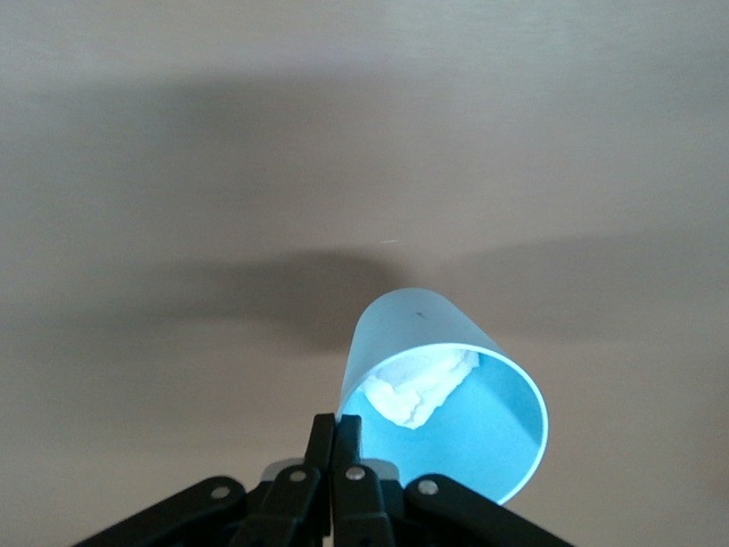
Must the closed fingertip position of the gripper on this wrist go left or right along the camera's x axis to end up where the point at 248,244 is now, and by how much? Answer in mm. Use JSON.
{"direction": "left", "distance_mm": 60}

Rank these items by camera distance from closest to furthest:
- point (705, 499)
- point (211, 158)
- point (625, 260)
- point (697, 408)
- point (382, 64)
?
point (382, 64), point (211, 158), point (625, 260), point (697, 408), point (705, 499)

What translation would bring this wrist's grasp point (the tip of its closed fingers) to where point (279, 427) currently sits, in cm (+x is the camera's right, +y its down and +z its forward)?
(-5.4, 5.4, 16.3)

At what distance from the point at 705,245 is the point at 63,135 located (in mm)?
370

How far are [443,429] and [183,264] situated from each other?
179 mm

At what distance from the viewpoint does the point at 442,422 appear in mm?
209

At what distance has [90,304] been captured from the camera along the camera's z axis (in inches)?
11.10

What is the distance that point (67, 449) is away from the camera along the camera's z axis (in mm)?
339

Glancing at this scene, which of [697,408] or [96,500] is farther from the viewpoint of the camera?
[96,500]

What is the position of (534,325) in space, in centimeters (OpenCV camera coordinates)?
(10.8, 3.2, 28.4)

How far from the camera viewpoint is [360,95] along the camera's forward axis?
0.225m

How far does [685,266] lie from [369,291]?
192mm

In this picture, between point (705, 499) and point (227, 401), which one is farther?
point (705, 499)

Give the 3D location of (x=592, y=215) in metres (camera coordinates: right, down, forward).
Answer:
(0.129, -0.034, 0.251)

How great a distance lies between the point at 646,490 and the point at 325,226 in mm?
336

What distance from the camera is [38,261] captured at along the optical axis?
0.269 metres

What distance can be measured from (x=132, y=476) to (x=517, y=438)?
321 mm

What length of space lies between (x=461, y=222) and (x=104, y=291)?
0.226 metres

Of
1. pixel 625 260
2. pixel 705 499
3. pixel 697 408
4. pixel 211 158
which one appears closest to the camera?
pixel 211 158

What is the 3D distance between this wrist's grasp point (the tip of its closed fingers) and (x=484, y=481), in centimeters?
6.0

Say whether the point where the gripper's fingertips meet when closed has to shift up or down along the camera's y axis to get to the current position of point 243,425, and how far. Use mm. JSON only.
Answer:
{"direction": "down", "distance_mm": 52}

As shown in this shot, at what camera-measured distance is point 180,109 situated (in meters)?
0.229

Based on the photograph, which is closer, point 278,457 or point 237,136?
point 237,136

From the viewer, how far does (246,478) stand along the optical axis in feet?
1.140

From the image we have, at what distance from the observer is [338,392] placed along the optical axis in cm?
31.1

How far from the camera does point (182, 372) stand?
305 millimetres

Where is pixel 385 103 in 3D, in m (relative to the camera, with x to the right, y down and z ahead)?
(0.009, -0.089, 0.226)
